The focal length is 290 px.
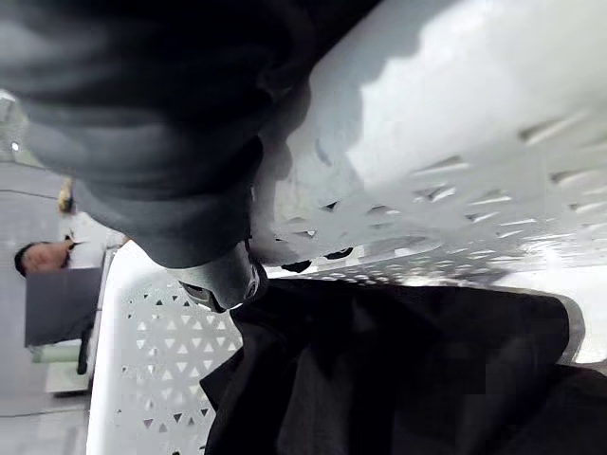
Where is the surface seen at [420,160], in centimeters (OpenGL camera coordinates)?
(2.3, 1.4, -5.3)

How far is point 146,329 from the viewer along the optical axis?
19.4 cm

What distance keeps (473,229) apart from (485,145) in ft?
0.14

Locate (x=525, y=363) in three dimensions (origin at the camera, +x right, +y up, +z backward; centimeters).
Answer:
(11.5, -6.3, -14.4)

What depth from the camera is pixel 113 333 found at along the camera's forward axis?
7.17 inches

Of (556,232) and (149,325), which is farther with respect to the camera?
(149,325)

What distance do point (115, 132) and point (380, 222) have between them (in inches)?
2.45

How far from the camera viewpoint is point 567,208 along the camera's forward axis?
71mm

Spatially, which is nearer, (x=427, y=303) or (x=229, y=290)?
(x=229, y=290)

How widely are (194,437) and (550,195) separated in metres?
0.24

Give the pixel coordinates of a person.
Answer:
(80, 254)

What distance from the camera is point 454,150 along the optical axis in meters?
0.05

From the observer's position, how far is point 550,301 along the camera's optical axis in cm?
15.6

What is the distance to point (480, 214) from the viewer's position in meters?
0.07

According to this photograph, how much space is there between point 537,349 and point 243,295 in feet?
0.52

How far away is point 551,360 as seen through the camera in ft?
0.47

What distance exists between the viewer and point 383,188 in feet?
0.20

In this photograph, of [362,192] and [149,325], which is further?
[149,325]
